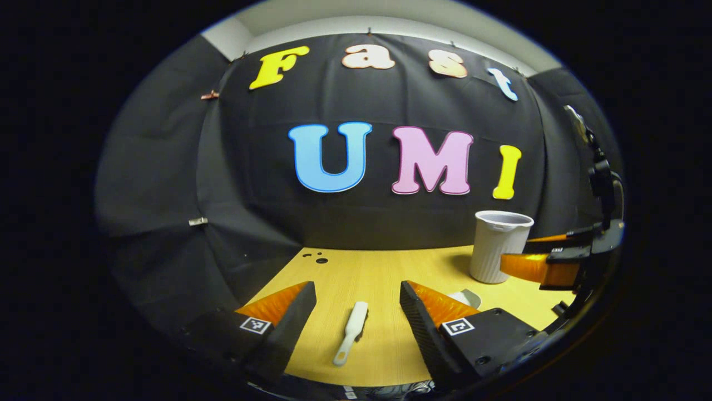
Please compute the straight-line distance between the spot at pixel (241, 233) and the wooden desktop seen at (362, 267). Measure in meters. It's about 0.512 meters.
Looking at this photo, what's the depth of the wooden desktop seen at (362, 267)? Measure in meters. About 0.569 meters.
Which of the two, the spot at pixel (362, 264) or the spot at pixel (315, 333), is further from the camera? The spot at pixel (362, 264) is farther.
Work out whether the spot at pixel (323, 306) or the spot at pixel (291, 282) is the more distant one. The farther one is the spot at pixel (291, 282).
From this vantage point, how far off is the spot at pixel (241, 233)? Measure in meters. Roughly 0.620 meters.
